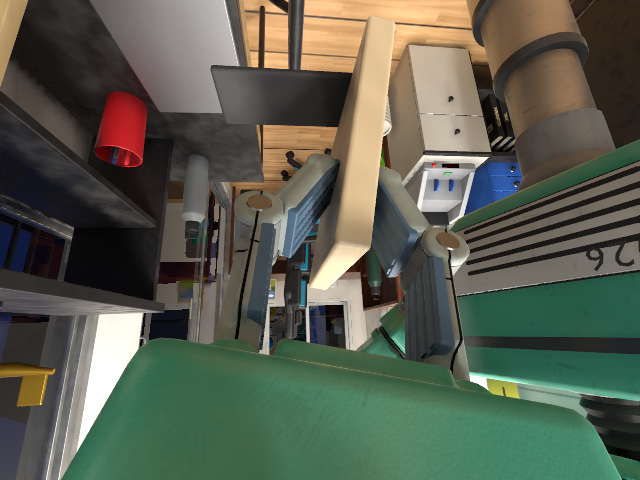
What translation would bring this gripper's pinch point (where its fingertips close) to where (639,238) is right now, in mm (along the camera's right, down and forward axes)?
(276, 17, 144)

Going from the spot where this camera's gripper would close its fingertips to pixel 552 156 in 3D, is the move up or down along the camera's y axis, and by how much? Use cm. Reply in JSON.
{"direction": "up", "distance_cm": 9.2}

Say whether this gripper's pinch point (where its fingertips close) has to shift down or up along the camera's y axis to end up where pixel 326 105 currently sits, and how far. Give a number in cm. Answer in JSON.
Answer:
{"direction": "up", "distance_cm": 5.7}

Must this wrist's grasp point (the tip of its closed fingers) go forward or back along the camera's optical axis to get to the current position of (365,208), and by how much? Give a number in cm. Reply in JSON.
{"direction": "back", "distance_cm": 2.8}

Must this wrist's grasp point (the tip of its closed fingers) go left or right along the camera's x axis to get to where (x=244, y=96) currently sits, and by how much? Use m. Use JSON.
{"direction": "left", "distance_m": 0.052}

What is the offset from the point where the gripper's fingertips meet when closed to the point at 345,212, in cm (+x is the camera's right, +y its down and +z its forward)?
(-0.4, 1.0, -3.0)

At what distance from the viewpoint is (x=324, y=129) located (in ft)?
6.606

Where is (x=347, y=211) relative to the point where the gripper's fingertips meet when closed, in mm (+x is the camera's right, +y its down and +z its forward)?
(-3, 9, -30)

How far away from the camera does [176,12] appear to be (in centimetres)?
45.9

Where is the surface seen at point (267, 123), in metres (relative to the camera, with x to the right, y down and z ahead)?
(-0.031, -0.070, 0.180)

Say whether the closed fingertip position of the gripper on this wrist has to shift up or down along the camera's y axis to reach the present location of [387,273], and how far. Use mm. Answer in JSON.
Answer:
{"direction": "down", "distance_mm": 30}

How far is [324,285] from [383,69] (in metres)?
0.109

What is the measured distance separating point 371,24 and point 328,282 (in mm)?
117

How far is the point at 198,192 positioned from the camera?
32.44 inches

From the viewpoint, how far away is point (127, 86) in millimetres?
612

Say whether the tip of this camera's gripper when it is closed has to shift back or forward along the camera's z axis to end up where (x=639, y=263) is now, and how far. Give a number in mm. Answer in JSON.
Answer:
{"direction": "forward", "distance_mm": 144}

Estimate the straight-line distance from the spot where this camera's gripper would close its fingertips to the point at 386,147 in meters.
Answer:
1.950

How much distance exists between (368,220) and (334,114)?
4.11 inches

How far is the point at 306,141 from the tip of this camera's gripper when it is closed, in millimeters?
2125

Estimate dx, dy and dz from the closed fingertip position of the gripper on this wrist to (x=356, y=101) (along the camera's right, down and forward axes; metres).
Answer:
(0.002, -0.032, -0.016)
